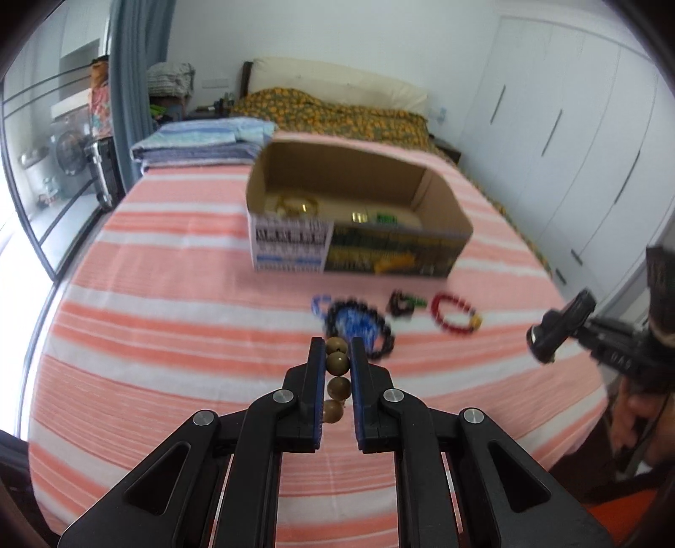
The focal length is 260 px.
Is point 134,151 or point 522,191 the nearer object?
point 134,151

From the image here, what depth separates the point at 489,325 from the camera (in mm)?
321

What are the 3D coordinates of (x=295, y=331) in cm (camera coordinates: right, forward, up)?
(-4.1, 26.2, -5.3)

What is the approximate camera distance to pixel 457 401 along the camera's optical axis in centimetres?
23.6

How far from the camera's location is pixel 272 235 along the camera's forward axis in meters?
0.27

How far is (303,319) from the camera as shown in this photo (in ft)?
0.90

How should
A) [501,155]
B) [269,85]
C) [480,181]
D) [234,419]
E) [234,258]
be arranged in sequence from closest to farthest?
[234,419], [234,258], [269,85], [501,155], [480,181]

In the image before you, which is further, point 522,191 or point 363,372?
point 522,191

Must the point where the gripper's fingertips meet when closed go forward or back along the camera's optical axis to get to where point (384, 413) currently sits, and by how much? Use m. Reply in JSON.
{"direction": "back", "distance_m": 0.060}

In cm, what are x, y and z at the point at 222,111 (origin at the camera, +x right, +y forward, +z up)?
(-103.6, 186.0, 154.6)

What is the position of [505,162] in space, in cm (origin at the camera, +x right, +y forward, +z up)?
(161.4, 190.5, 111.3)

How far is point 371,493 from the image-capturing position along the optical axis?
0.534 feet

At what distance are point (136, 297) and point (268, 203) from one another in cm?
24.8

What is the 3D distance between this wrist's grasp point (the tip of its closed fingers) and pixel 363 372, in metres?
0.04

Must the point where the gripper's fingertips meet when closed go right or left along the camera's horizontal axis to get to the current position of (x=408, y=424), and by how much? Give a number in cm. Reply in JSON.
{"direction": "right", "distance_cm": 2.0}

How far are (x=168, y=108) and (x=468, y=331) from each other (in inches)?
97.98

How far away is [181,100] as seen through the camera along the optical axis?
5.117ft

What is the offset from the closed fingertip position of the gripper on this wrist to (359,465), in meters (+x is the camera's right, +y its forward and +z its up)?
(0.021, 0.050, -0.124)

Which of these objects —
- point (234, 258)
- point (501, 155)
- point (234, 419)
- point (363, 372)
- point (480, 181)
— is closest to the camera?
point (234, 419)

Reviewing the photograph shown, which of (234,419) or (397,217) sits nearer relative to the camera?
(234,419)

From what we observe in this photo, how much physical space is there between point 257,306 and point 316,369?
0.20 meters

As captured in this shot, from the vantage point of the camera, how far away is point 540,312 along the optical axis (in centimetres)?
36.2

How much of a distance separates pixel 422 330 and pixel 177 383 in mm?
270

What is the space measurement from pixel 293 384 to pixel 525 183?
2.51m

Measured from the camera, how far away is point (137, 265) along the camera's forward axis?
269mm

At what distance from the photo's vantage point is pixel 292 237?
27.7cm

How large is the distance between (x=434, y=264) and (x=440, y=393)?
17.1 cm
